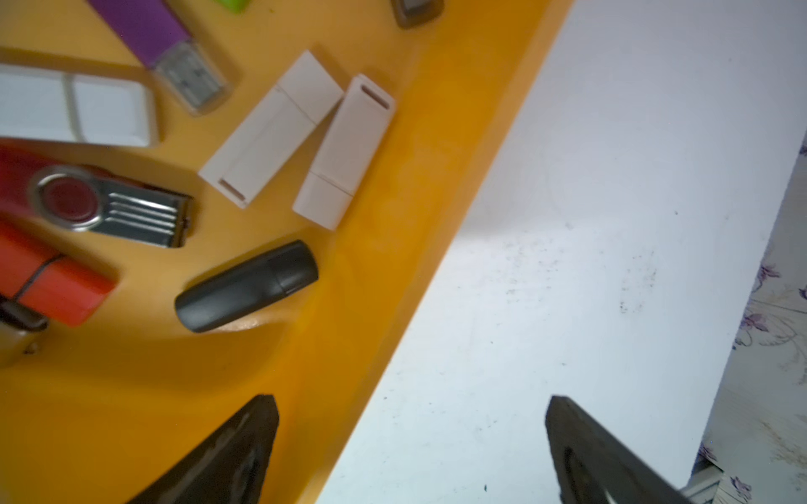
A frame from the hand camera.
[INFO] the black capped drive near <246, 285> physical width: 19 mm.
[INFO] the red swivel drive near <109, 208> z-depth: 92 mm.
